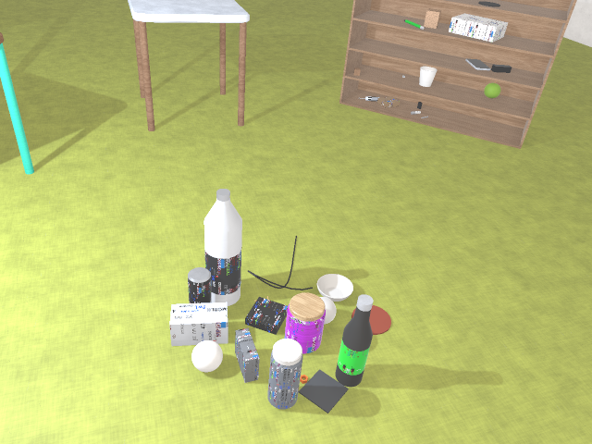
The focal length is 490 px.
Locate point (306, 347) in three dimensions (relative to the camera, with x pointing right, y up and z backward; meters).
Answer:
(0.024, -0.285, -1.111)

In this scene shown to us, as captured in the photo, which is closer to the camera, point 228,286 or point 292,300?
point 292,300

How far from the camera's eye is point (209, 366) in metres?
1.032

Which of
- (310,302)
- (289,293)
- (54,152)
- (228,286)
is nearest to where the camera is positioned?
(310,302)

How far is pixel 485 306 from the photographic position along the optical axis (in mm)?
1315

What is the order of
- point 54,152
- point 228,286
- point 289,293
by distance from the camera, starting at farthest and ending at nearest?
point 54,152 > point 289,293 > point 228,286

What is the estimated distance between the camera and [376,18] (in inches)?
89.10

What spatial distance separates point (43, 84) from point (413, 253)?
1.945 m

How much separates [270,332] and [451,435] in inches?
17.71

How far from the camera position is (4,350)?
106.9 centimetres

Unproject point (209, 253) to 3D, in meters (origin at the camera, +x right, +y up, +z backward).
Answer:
(-0.203, -0.075, -1.149)

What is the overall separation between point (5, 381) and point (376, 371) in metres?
0.787

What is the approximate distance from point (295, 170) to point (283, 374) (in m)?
1.036

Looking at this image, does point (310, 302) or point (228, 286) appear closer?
point (310, 302)

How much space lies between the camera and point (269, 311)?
1.200 meters

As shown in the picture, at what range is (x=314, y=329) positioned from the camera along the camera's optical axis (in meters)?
1.084

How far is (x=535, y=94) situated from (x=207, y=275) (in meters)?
1.894

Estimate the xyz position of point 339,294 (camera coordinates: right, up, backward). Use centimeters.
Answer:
(11.4, -19.3, -129.9)

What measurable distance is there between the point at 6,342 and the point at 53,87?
5.330 feet

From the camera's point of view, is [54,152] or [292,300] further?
[54,152]

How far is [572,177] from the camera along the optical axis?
2.005 metres

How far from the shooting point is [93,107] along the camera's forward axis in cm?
217.5

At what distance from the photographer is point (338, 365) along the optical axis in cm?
106.1
